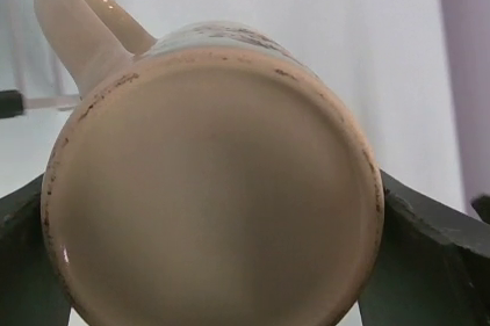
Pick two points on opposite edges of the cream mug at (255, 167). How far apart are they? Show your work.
True size ≈ 7.0 cm
Edges: (45, 175), (375, 164)
Size in the image = √((375 − 45)² + (175 − 164)²) = 330 px
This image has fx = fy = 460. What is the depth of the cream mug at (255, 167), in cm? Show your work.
Distance from the camera = focal length × true size ÷ size in the image = 460 × 7.0 ÷ 330 = 9.8 cm
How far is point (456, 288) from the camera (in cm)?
6.8
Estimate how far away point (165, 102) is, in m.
0.093
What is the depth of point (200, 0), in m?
0.417
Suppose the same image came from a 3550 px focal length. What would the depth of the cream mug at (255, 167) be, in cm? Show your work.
Distance from the camera = focal length × true size ÷ size in the image = 3550 × 7.0 ÷ 330 = 75.3 cm
